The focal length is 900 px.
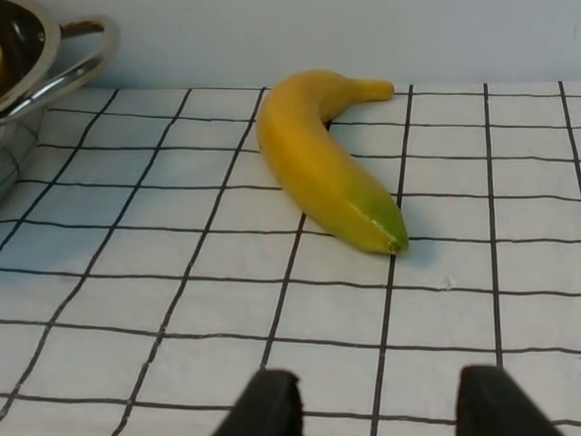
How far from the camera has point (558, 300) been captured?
0.372 m

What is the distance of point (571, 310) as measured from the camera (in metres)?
0.366

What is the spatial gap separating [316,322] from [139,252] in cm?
10.3

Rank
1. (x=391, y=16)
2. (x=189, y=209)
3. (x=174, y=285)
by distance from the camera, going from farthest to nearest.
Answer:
(x=391, y=16)
(x=189, y=209)
(x=174, y=285)

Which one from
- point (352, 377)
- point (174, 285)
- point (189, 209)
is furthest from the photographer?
point (189, 209)

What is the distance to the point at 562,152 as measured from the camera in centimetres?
48.3

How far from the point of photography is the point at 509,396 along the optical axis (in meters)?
0.103

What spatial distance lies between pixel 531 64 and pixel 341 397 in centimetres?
31.0

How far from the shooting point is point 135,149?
20.66 inches

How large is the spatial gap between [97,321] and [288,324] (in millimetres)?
81

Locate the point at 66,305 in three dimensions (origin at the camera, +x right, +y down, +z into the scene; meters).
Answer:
(-0.096, 0.038, 0.396)

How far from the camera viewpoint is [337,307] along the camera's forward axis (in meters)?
0.380

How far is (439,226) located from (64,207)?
19.3 centimetres

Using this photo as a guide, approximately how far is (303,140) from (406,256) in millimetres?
83

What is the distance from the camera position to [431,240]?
1.371 feet

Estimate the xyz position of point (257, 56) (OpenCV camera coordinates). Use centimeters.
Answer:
(-2.1, -10.4, 58.0)

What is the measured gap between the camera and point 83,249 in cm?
43.5

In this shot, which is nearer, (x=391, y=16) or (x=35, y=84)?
(x=35, y=84)

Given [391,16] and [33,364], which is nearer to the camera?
[33,364]

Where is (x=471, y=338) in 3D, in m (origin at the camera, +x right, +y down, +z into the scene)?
(0.072, 0.048, 0.356)

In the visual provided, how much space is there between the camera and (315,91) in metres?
0.515

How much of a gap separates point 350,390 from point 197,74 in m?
0.313

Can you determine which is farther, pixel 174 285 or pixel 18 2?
pixel 18 2
